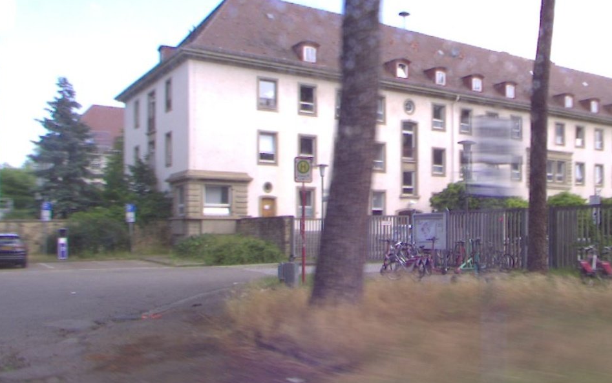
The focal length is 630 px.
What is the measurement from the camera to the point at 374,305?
8.98 m

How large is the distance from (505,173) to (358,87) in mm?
5905

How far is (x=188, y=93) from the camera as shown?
41.8 m

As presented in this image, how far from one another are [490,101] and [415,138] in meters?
8.35

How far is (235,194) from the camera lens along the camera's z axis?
42317 mm

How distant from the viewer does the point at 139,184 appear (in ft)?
151

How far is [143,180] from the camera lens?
152ft

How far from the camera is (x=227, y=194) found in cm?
4243

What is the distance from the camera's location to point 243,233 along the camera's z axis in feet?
123

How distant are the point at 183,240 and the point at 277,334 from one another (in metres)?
30.9

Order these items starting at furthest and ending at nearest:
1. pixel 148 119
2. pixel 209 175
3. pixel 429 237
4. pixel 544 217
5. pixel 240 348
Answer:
pixel 148 119 > pixel 209 175 > pixel 429 237 > pixel 544 217 > pixel 240 348

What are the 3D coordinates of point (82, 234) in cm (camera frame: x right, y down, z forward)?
(-1259, 242, 3855)

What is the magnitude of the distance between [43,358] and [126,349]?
105 centimetres

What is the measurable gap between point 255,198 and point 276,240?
600 centimetres

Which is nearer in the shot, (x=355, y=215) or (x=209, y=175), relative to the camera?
(x=355, y=215)

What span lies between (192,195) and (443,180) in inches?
801

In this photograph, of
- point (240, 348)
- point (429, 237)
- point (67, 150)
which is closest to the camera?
point (240, 348)

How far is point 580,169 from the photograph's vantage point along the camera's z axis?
59203 millimetres

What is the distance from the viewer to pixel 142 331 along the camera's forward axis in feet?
35.7

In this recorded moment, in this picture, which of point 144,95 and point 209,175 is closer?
point 209,175

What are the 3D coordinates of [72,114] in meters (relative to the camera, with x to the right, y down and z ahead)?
(-14.61, -4.66, 43.48)

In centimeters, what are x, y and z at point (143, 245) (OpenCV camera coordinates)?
(-989, 326, 4124)

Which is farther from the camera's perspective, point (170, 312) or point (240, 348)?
point (170, 312)
